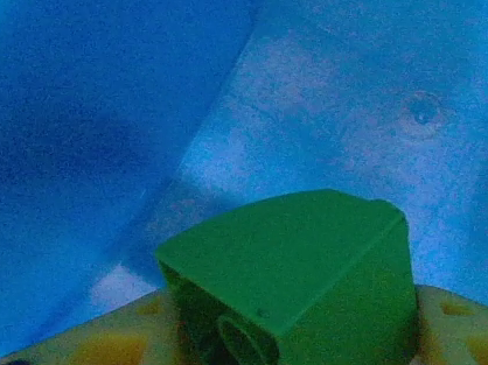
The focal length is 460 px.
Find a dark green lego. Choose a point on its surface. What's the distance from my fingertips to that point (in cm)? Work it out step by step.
Where the fingertips would meet: pixel (306, 311), depth ≈ 9.3 cm
Dark green lego: pixel (291, 286), depth ≈ 6.3 cm
Ahead = object depth − fingertip depth = 6.3 − 9.3 = -3.0 cm
Right of the fingertips ≈ -0.3 cm
Down from the fingertips ≈ -1.5 cm
Straight-line distance = √(ahead² + right² + down²) = √((-3.0)² + (-0.3)² + (-1.5)²) = 3.4 cm
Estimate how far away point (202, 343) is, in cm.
8.0
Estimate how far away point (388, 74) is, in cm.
15.1
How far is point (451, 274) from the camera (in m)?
0.153
